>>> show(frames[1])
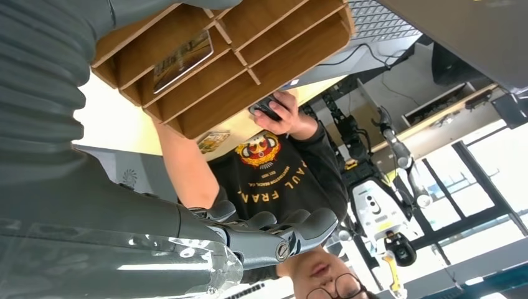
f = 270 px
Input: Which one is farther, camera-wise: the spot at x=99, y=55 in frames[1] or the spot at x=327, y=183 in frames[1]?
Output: the spot at x=327, y=183 in frames[1]
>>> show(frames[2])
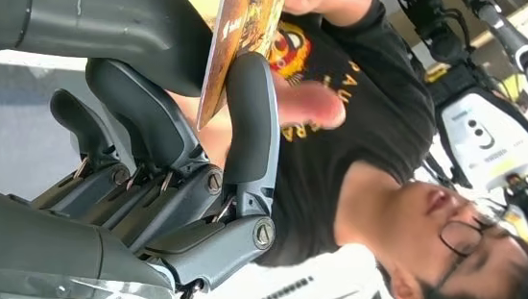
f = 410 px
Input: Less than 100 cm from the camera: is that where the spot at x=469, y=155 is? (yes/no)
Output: no
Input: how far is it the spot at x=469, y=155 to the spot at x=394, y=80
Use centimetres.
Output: ~123.2 cm
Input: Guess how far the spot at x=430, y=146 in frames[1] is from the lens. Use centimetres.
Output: ~266.7 cm
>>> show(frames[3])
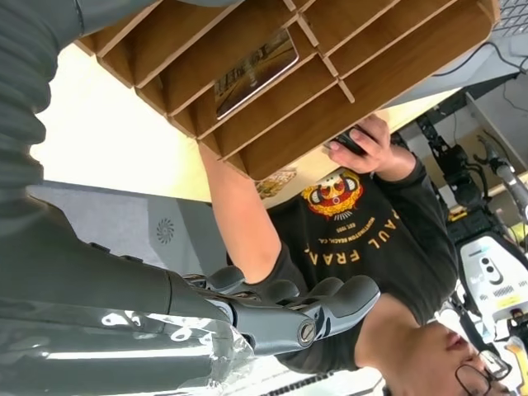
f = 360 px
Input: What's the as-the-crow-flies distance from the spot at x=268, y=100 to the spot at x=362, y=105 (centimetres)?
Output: ~5.9 cm
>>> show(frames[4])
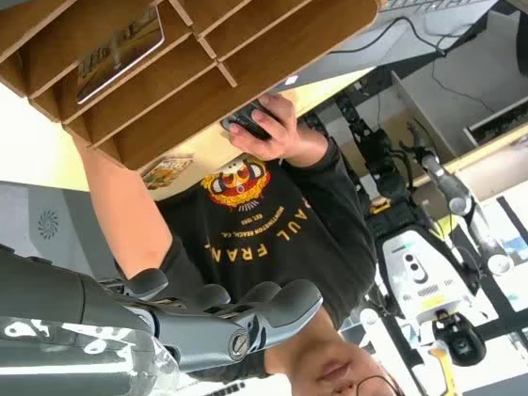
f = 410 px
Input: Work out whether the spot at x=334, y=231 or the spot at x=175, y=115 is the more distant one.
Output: the spot at x=334, y=231
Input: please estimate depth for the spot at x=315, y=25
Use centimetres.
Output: ~22.8 cm
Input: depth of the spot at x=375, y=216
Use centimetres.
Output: ~201.9 cm
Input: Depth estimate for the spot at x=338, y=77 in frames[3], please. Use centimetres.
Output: ~20.6 cm
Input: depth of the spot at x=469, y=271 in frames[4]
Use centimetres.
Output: ~186.0 cm
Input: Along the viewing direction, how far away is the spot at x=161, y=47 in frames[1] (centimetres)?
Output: ~19.9 cm
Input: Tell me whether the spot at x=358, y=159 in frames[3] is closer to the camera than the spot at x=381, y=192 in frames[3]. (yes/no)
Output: yes
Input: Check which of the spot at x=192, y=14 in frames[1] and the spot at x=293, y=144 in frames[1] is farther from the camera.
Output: the spot at x=293, y=144 in frames[1]
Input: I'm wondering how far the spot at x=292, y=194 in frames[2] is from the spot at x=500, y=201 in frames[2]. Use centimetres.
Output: ~154.2 cm
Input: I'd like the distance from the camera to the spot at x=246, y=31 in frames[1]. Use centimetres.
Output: ~20.2 cm
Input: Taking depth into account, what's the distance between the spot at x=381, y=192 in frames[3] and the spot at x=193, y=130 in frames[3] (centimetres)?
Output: ~57.3 cm
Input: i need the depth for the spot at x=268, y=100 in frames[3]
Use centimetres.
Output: ~22.5 cm
